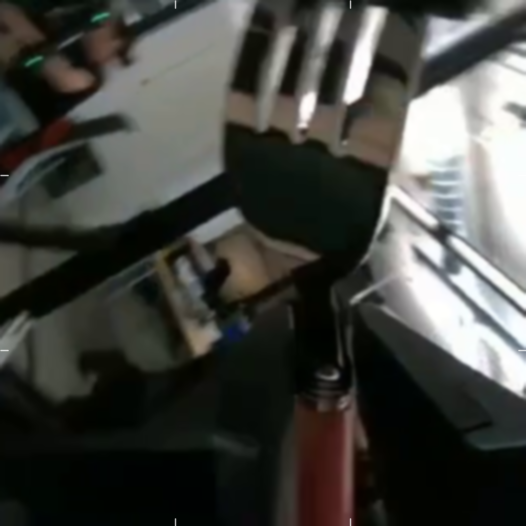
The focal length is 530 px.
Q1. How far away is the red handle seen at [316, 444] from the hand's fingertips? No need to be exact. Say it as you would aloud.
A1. twenty-three millimetres

